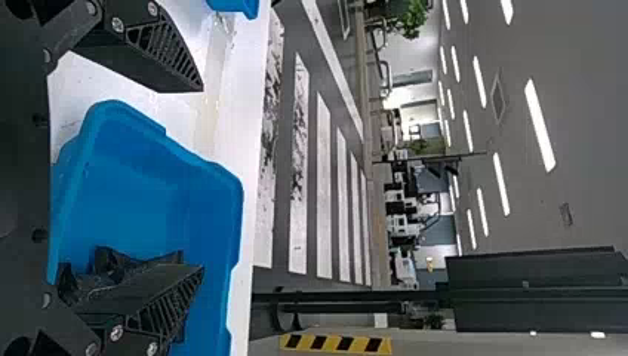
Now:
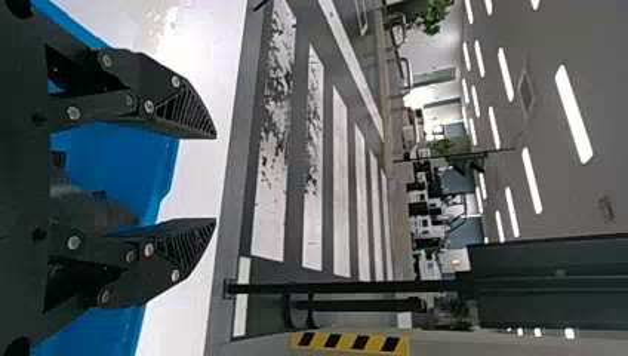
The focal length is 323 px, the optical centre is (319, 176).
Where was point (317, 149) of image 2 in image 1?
[303, 155]
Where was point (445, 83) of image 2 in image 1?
[421, 85]
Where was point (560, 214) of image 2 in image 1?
[526, 216]
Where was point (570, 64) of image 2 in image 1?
[537, 78]
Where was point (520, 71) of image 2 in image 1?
[493, 79]
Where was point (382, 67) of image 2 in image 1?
[363, 69]
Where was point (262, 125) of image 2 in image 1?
hidden
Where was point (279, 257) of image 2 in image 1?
[267, 263]
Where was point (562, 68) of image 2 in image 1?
[530, 82]
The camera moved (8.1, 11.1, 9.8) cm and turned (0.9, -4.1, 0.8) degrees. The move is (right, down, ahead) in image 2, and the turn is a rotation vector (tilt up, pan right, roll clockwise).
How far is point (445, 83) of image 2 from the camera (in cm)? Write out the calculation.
In image 1: (421, 85)
Lens distortion: small
Corrected for the turn = (421, 85) rotated by (-0.9, 4.1, -0.8) degrees = (445, 87)
Shift in y = 87 - 83 = 4 px, too small to triangulate
Depth by eye ≈ 964.2 cm
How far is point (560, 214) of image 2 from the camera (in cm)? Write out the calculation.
In image 1: (526, 216)
Lens distortion: small
Corrected for the turn = (526, 216) rotated by (-0.9, 4.1, -0.8) degrees = (561, 220)
Shift in y = 220 - 214 = 6 px, too small to triangulate
Depth by eye ≈ 472.6 cm
